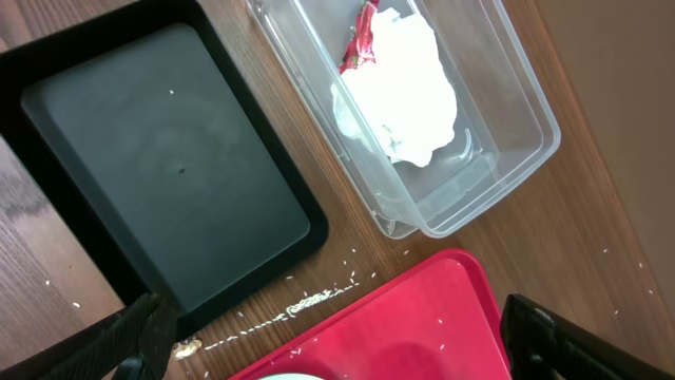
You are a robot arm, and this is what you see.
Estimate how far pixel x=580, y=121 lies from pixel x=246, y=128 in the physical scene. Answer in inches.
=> 18.4 in.
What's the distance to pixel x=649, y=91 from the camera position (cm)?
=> 53.0 cm.
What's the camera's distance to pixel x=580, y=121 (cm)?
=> 49.0 cm.
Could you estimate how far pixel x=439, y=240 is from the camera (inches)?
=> 16.5 in.
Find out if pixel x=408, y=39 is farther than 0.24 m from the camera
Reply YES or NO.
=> YES.
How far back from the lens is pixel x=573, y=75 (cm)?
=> 48.7 cm.
